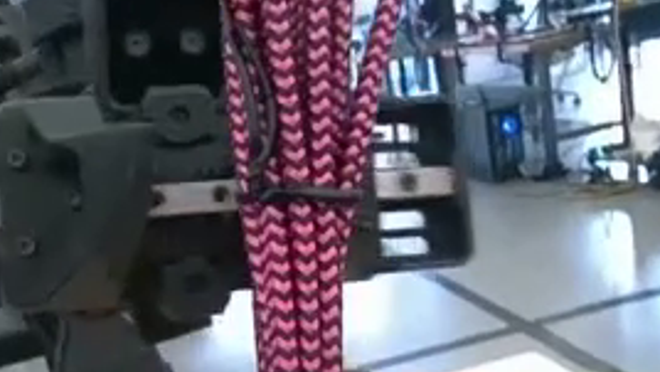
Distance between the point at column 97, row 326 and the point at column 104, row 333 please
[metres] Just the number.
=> 0.007
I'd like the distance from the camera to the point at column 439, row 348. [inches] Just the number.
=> 115.6
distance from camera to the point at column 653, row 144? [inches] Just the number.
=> 177.3
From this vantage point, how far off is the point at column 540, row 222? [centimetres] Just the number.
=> 425.3
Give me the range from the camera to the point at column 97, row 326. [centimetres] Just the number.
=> 49.5
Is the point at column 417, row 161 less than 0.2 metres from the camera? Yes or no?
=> No.
